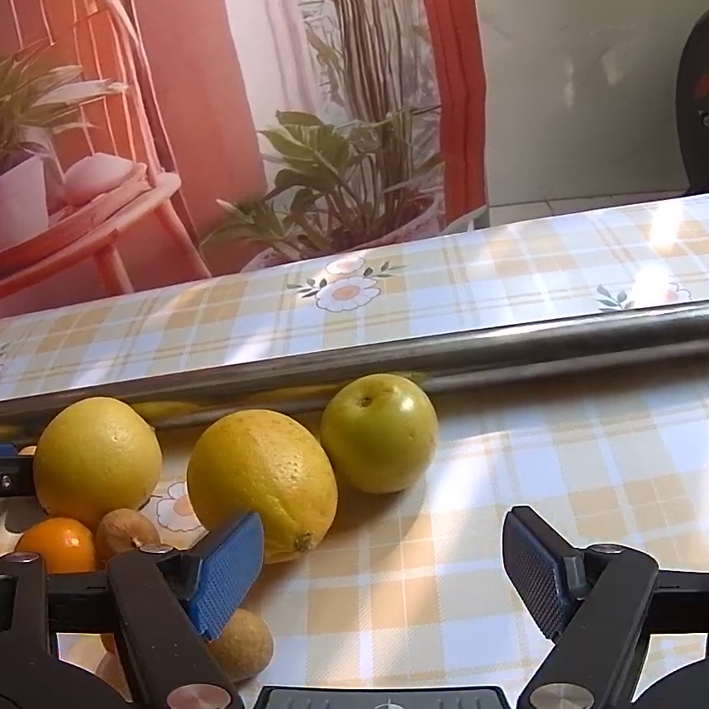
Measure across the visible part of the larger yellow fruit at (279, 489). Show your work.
Physical size ≈ 5.8 cm
Edges: (197, 442), (332, 520)
Size in pixels = √((332 - 197)² + (520 - 442)²) = 156 px
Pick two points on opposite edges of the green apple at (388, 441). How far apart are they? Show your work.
Physical size ≈ 4.5 cm
Edges: (339, 391), (421, 474)
Size in pixels = √((421 - 339)² + (474 - 391)²) = 117 px
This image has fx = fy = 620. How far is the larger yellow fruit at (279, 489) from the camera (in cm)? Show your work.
Distance = focal length × physical size / size in pixels = 620 × 5.8 / 156 = 23.1 cm
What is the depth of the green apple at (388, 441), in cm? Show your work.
Distance = focal length × physical size / size in pixels = 620 × 4.5 / 117 = 23.8 cm
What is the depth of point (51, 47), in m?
0.50
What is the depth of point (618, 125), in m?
1.24
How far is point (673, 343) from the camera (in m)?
0.27
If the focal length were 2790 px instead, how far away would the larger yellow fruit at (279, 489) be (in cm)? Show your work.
Distance = focal length × physical size / size in pixels = 2790 × 5.8 / 156 = 103.7 cm
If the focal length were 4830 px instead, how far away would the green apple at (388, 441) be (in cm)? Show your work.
Distance = focal length × physical size / size in pixels = 4830 × 4.5 / 117 = 185.8 cm
